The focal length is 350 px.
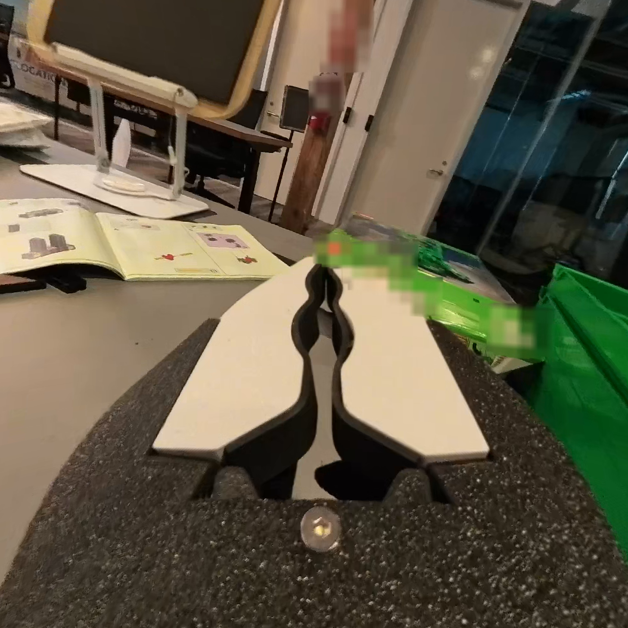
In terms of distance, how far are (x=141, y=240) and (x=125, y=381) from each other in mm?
237

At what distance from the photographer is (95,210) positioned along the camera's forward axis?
452 mm

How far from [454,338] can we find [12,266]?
332mm

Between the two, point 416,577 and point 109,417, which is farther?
point 109,417

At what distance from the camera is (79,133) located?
13.448 feet

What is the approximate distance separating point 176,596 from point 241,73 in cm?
53.4

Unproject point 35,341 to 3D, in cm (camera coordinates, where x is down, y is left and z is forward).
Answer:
(1.6, 17.8, 23.0)

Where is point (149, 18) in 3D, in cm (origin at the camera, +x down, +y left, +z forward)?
(-39.7, 22.0, 44.3)

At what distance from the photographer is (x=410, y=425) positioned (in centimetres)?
6.9

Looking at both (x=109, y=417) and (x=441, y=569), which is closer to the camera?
(x=441, y=569)

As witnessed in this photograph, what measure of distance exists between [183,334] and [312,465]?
0.14 m

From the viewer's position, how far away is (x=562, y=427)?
22.2 cm

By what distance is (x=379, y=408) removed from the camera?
7.3 cm

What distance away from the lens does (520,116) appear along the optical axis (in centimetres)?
313.8

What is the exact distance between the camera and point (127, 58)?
453 millimetres

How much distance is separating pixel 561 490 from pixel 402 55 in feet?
13.38

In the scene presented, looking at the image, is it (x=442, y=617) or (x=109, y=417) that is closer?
(x=442, y=617)

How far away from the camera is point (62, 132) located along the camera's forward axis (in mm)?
3915

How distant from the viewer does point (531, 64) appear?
9.708ft

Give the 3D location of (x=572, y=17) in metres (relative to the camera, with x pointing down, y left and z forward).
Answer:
(-2.583, -2.247, 2.751)

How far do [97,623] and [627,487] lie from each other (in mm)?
194
